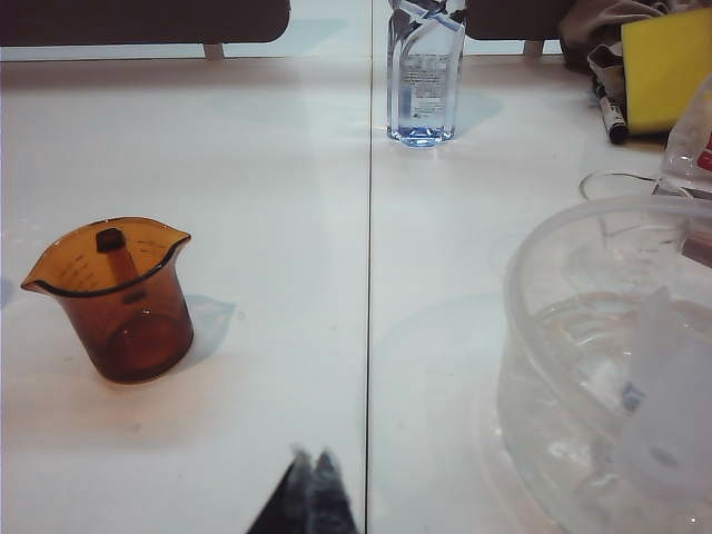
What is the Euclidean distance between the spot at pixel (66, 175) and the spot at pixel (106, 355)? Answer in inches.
9.7
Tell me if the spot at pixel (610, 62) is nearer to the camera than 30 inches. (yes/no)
Yes.
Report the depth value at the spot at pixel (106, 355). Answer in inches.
9.3
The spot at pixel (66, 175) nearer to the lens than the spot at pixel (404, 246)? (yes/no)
No.
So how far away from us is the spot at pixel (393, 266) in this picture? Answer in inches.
12.5
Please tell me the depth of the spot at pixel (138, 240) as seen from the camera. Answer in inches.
10.0
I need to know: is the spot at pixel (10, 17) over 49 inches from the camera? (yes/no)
No.
